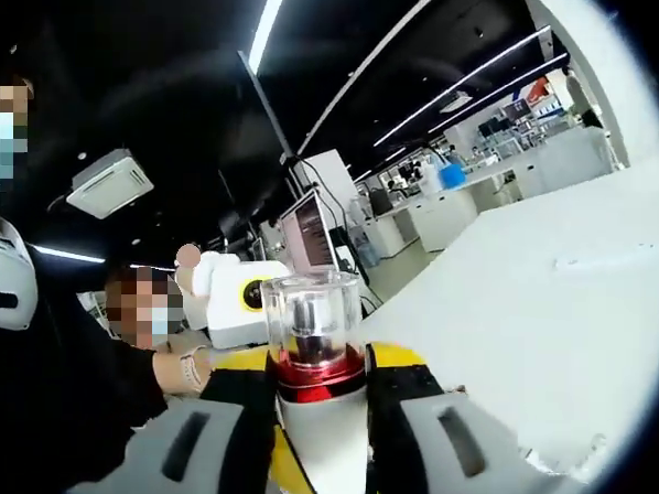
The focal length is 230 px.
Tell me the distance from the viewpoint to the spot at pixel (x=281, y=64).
1.949 m
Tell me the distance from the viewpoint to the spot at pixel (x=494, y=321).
0.312 m
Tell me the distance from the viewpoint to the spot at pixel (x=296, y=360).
0.085 m
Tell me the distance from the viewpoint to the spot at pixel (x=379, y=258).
3.949 m
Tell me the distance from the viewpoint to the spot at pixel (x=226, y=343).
0.146 m
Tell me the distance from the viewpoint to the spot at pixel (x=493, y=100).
3.462 m
